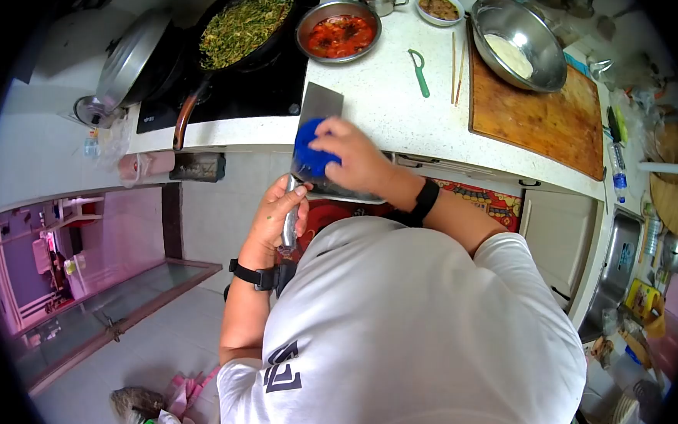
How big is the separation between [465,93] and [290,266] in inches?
22.75

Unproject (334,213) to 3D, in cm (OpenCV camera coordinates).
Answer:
(-2.2, 0.5, 124.8)

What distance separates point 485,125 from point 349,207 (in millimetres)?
878

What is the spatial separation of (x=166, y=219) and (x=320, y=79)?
1761 millimetres

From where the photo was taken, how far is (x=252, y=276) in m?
0.354

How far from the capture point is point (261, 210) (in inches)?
13.98

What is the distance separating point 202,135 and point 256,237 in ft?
1.629

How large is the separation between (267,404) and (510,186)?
1502 millimetres

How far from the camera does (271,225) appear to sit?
355 mm

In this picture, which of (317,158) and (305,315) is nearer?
(305,315)

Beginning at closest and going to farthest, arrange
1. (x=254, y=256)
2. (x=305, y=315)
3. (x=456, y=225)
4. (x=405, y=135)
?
1. (x=305, y=315)
2. (x=456, y=225)
3. (x=254, y=256)
4. (x=405, y=135)

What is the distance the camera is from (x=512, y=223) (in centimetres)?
117.3

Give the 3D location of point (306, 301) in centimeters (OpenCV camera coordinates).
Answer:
(-3.6, 9.7, 24.3)

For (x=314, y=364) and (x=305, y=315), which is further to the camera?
(x=305, y=315)

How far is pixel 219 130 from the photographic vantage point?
0.612 metres

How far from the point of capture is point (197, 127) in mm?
632

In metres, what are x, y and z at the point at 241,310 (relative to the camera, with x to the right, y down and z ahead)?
(-0.158, 0.156, 0.336)

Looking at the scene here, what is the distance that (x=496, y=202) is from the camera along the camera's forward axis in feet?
3.898

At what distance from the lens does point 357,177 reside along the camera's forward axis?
0.333 metres

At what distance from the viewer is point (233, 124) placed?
1.963 feet

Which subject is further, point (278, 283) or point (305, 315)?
point (278, 283)

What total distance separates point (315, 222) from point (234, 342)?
970 mm

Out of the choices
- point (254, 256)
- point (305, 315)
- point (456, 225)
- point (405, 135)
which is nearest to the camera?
point (305, 315)
